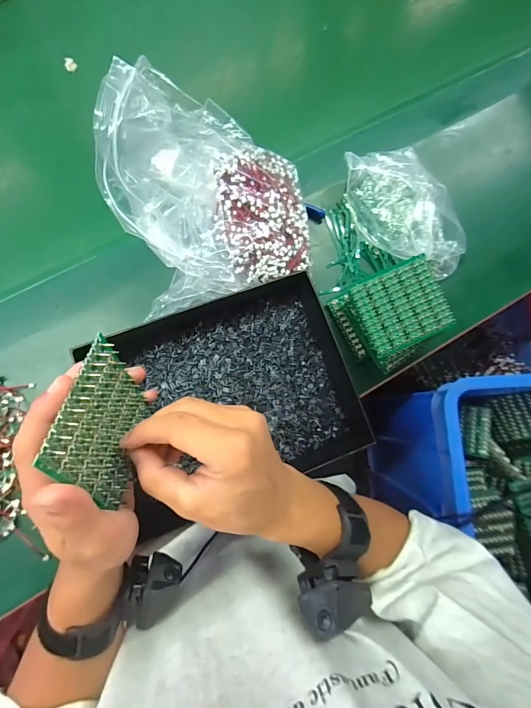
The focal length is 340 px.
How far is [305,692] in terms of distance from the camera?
210 millimetres

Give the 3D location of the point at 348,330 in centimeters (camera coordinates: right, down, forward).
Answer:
(9.9, -2.9, 40.4)

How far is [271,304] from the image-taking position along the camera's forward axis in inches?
14.61

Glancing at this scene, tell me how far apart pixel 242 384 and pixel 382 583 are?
0.217 metres

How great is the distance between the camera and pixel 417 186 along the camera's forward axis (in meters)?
0.413

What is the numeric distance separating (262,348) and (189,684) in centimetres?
27.6

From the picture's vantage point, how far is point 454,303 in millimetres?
448

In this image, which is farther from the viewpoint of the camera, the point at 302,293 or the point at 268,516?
the point at 302,293

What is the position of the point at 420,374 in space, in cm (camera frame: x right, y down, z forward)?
(36.2, 4.8, 79.1)

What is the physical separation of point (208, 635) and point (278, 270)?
1.079ft

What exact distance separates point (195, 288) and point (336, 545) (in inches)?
10.04

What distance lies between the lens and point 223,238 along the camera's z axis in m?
0.334

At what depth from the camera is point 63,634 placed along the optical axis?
0.240 meters

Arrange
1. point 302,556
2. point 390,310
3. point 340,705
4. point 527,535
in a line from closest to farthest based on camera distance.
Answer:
point 340,705 → point 302,556 → point 390,310 → point 527,535

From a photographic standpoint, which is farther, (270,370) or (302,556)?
(270,370)

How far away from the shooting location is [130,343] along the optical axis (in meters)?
0.352

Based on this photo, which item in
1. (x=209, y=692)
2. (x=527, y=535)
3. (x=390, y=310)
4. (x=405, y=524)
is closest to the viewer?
(x=209, y=692)

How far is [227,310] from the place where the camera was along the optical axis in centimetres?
36.5

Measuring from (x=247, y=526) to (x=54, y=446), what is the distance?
0.121 metres

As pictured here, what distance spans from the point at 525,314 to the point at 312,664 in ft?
3.269

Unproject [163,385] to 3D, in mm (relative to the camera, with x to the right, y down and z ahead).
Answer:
(-106, 33, 353)

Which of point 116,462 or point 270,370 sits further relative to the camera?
point 270,370

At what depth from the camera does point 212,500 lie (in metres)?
0.204
